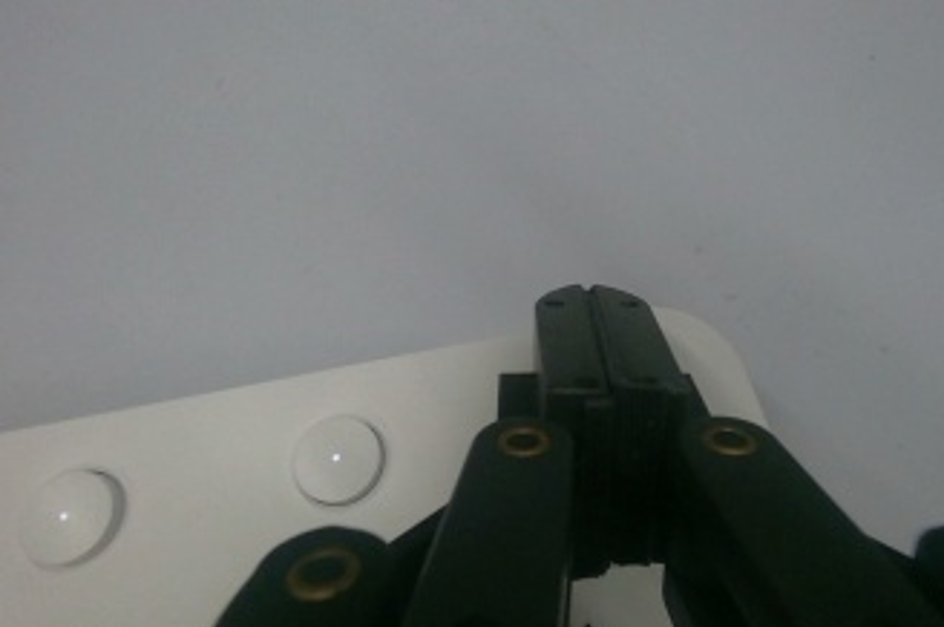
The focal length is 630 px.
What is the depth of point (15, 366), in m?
0.139
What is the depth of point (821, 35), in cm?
18.7
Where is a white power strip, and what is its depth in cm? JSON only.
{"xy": [96, 524], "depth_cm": 9.6}
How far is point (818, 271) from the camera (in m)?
0.155
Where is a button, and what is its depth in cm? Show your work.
Position in the image: (338, 452)
Endpoints: (295, 461), (384, 461)
Size in the image = 384 - 295 = 89 px
True size ≈ 1.4 cm
Depth = focal length · true size / size in the image = 630 · 1.4 / 89 = 9.9 cm
